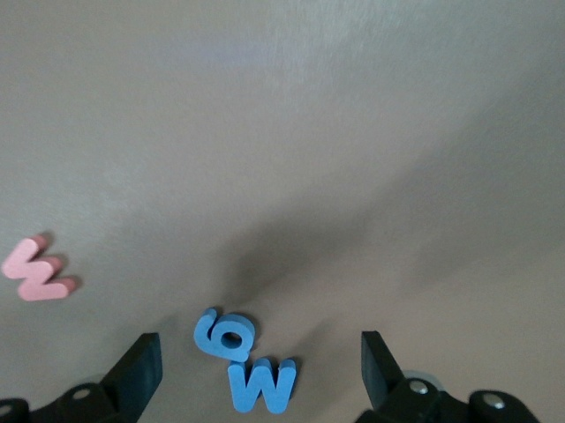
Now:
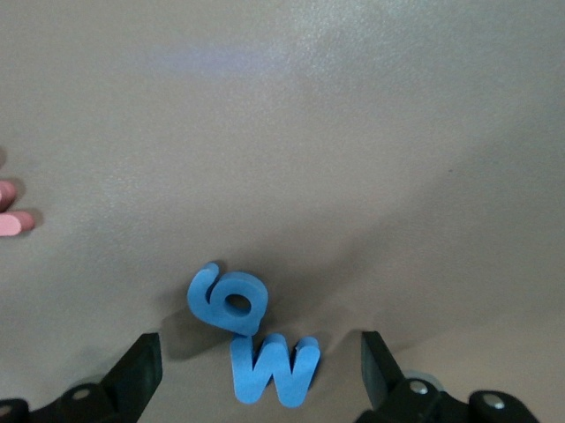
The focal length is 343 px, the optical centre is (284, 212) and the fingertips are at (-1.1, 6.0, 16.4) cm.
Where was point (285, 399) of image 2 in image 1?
[272, 408]
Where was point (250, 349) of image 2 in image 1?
[243, 372]
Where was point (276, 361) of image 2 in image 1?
[263, 380]
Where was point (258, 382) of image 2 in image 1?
[250, 396]
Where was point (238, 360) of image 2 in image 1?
[235, 380]
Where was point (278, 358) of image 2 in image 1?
[265, 377]
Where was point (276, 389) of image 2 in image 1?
[265, 400]
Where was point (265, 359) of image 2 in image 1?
[254, 378]
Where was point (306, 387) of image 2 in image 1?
[287, 398]
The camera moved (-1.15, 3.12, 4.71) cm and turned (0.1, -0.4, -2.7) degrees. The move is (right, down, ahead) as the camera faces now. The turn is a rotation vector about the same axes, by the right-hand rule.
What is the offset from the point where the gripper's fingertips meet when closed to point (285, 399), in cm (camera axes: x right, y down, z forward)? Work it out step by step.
Match in image 1: (272, 408)
Lens distortion: small
Without the rotation = (272, 408) rotated by (-0.1, 0.4, 2.7) degrees = (265, 408)
Disparity in x = 265 − 285 = -20 px
Pixels from centre = 265 − 284 = -19 px
Depth = (focal length × move right − pixels from centre × move ahead) ÷ disparity = (343 × (-1.15) − (-19) × 4.71) ÷ (-20) = (-394.45 − (-89.49)) ÷ (-20) = -304.96 ÷ (-20) = 15.2 cm
Right of the camera = (x − centre x) × depth ÷ focal length = (285 − 284) × 15.2 ÷ 343 = 0.0 cm
Down from the camera = (y − centre y) × depth ÷ focal length = (399 − 212) × 15.2 ÷ 343 = 8.3 cm
From the fingertips = (right, down, depth) − fingertips = (0.0, 8.3, 15.2) − (-1.1, 6.0, 16.4) = (1.1, 2.3, -1.2) cm
Is that point where the fingertips would close? no
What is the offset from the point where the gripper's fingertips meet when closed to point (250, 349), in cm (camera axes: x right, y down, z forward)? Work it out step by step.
Match in image 1: (243, 372)
Lens distortion: small
Without the rotation = (243, 372) rotated by (-0.1, 0.4, 2.7) degrees = (238, 371)
Disparity in y = 371 − 349 = 22 px
Pixels from centre = 371 − 212 = 159 px
Depth = (focal length × move down − pixels from centre × move ahead) ÷ disparity = (343 × 3.12 − 159 × 4.71) ÷ 22 = (1070.16 − 748.89) ÷ 22 = 321.27 ÷ 22 = 14.6 cm
Right of the camera = (x − centre x) × depth ÷ focal length = (250 − 284) × 14.6 ÷ 343 = -1.4 cm
Down from the camera = (y − centre y) × depth ÷ focal length = (349 − 212) × 14.6 ÷ 343 = 5.8 cm
From the fingertips = (right, down, depth) − fingertips = (-1.4, 5.8, 14.6) − (-1.1, 6.0, 16.4) = (-0.3, -0.2, -1.8) cm
Is that point where the fingertips would close? yes
